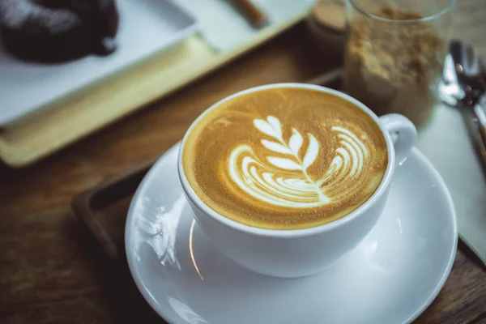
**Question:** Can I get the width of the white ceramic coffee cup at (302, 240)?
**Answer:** For the white ceramic coffee cup at (302, 240), the width is 103 millimeters.

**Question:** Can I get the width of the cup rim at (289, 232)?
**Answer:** For the cup rim at (289, 232), the width is 97 millimeters.

